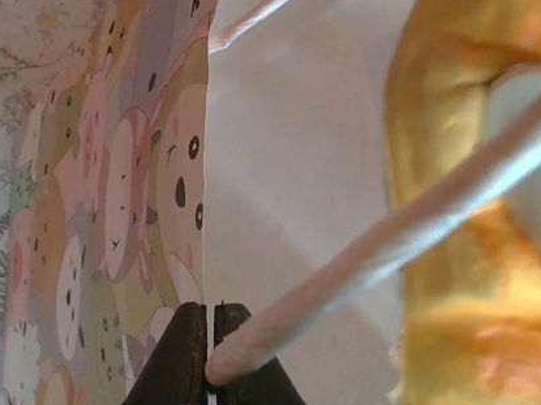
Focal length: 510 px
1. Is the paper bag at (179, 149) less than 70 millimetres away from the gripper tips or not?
yes
